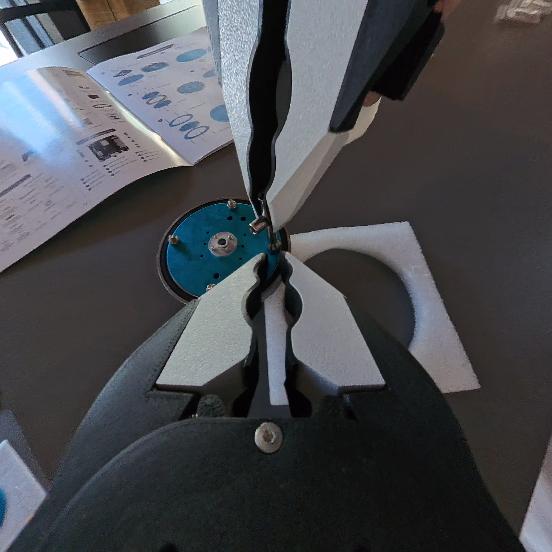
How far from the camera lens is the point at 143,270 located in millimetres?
186

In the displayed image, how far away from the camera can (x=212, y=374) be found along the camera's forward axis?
67 millimetres

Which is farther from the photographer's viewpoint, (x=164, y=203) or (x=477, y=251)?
(x=164, y=203)

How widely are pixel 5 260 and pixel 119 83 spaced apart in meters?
0.282

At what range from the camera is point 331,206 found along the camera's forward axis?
209mm

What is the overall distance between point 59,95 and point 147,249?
0.856 feet

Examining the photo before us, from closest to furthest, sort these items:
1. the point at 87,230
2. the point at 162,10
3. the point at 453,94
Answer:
1. the point at 87,230
2. the point at 453,94
3. the point at 162,10

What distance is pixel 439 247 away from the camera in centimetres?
18.6

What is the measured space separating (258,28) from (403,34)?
0.050 m

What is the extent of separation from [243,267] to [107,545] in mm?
93

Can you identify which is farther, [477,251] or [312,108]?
[477,251]

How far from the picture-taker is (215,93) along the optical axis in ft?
0.995

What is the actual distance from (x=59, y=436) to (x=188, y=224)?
0.497 ft

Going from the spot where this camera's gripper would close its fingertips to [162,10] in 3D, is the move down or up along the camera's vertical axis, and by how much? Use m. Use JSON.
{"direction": "up", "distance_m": 0.498}

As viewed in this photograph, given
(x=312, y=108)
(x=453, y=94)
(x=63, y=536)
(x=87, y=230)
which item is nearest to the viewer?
(x=63, y=536)

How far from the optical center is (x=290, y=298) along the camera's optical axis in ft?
0.344

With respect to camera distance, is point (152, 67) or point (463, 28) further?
point (463, 28)

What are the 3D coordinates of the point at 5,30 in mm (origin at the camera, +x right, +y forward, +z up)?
(-1468, 1258, 1335)

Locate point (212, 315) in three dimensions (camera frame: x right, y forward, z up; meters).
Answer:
(-0.024, 0.088, -0.015)

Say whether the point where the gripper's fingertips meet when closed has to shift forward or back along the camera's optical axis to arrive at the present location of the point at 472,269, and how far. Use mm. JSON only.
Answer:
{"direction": "forward", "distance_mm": 23}

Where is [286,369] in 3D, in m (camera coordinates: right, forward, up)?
(0.004, 0.081, -0.033)

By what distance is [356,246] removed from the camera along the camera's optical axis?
18.0cm

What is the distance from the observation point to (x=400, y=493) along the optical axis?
42 mm

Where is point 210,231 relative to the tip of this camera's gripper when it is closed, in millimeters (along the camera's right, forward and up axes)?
(-47, 17, 18)

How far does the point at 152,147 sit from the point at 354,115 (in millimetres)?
241

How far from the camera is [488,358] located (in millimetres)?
148

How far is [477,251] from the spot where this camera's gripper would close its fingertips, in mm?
163
